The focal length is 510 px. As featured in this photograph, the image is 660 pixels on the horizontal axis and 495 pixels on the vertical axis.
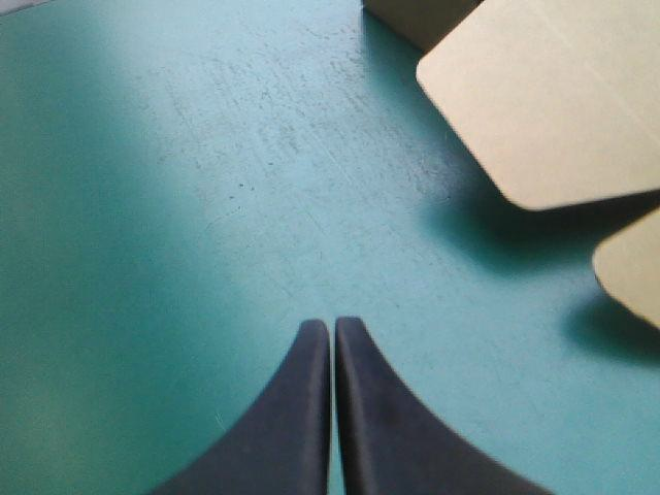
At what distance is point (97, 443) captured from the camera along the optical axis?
27.2 cm

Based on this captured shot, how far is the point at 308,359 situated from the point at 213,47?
1.586ft

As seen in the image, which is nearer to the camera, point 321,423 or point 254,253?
point 321,423

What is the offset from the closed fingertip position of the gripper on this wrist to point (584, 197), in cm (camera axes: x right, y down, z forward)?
(12.9, -4.4, 14.1)

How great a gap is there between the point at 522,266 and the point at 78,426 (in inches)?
10.61

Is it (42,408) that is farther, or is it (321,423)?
(42,408)

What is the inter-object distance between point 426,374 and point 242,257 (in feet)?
0.462

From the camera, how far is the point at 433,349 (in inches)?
11.22

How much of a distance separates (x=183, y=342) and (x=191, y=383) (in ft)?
0.088

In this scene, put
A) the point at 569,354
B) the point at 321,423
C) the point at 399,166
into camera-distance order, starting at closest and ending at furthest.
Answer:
the point at 321,423 < the point at 569,354 < the point at 399,166

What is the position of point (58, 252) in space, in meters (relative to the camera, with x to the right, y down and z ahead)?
(-0.189, 0.021, 0.362)

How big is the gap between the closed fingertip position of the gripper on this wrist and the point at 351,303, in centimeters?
19.0

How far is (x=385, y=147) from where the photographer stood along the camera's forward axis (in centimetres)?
39.6

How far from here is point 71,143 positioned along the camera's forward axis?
44.2 centimetres

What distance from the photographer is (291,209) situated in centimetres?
36.4

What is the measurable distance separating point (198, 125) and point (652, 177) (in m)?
0.335

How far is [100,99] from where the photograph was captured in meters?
0.480

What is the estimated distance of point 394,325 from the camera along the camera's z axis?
297 millimetres

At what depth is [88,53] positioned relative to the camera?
538 mm

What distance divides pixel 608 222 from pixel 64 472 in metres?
0.345

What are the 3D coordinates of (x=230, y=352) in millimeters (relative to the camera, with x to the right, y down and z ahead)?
(-56, 76, 297)

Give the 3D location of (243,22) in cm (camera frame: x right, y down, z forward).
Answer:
(-8.8, -21.4, 54.8)

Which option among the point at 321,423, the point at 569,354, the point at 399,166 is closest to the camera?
the point at 321,423

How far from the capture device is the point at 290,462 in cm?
6.5

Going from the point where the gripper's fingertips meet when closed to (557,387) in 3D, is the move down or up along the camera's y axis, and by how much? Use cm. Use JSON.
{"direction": "down", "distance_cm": 5.4}

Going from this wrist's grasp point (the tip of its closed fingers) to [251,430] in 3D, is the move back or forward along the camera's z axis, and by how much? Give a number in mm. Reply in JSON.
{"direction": "back", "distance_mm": 47}
